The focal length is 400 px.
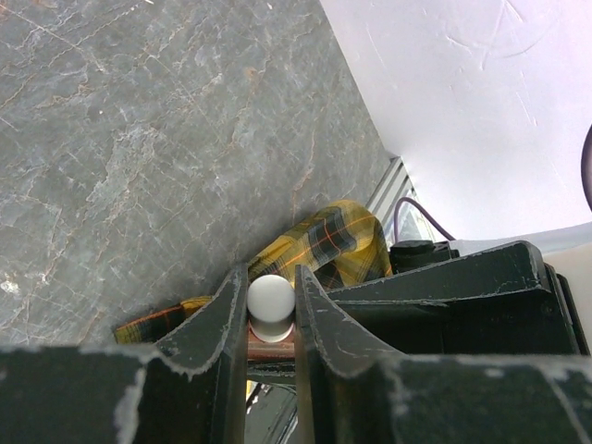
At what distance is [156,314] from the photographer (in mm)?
316

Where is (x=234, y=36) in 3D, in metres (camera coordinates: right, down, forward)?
(-0.074, -0.221, 0.473)

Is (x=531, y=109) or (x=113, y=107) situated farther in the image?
(x=531, y=109)

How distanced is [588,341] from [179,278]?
0.300m

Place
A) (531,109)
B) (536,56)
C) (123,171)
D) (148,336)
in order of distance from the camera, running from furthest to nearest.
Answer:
(531,109), (536,56), (123,171), (148,336)

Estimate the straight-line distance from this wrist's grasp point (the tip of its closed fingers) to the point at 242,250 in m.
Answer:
0.284

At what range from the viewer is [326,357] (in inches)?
2.63

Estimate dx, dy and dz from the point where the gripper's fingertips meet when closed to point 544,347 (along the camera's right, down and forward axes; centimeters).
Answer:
(10.2, 2.8, 0.5)

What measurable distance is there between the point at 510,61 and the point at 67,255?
658 mm

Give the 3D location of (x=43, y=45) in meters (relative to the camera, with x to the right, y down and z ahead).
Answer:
(-0.195, -0.136, 0.297)

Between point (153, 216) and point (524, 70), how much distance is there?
1.944 ft

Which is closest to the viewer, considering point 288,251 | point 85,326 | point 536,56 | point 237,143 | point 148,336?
point 85,326

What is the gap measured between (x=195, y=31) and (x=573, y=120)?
57.6 centimetres

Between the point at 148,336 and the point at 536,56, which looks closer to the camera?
the point at 148,336

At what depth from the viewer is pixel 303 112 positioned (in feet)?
1.842

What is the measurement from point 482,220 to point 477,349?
0.689m

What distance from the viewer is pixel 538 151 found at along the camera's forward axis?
67.8 centimetres

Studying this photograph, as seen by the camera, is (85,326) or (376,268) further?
(376,268)

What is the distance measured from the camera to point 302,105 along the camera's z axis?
1.840 ft

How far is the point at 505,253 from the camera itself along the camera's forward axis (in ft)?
0.536

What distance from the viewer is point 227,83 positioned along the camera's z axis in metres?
0.450

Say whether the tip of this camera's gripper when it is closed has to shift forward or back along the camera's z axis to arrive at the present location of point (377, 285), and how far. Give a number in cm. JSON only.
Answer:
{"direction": "forward", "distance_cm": 2.6}

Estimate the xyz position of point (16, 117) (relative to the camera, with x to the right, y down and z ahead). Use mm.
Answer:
(-200, -75, 274)

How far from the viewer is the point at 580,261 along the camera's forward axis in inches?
6.53

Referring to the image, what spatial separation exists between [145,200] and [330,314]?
0.952 ft

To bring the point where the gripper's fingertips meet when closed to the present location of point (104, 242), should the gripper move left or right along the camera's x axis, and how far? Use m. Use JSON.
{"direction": "left", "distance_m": 0.145}

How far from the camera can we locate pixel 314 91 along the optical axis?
591 millimetres
